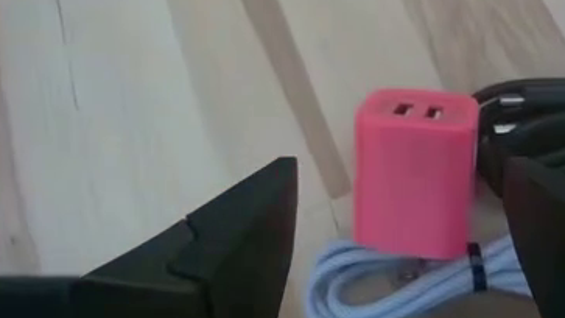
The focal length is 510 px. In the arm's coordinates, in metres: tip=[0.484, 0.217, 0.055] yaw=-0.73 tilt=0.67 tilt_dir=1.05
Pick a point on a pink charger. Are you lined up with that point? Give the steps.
Pink charger: pixel (416, 172)
Spot straight below the gripper: (411, 187)
Error right in the picture ≈ 0.002 m
Error up in the picture ≈ 0.004 m
Picture right, in the arm's axes = (cos(yaw), sin(yaw)) = (cos(-0.73), sin(-0.73)) = (0.745, -0.667)
Picture up, in the arm's axes = (-sin(yaw), cos(yaw)) = (0.667, 0.745)
Move = error right · picture right + error up · picture up = 0.002 · (0.745, -0.667) + 0.004 · (0.667, 0.745) = (0.004, 0.002) m
Target = tip + move = (0.484, 0.217) + (0.004, 0.002) = (0.488, 0.219) m
Length of the move = √(0.004² + 0.002²) = 0.004 m
Lined up (within 0.02 m)? 0.004 < 0.02, so yes
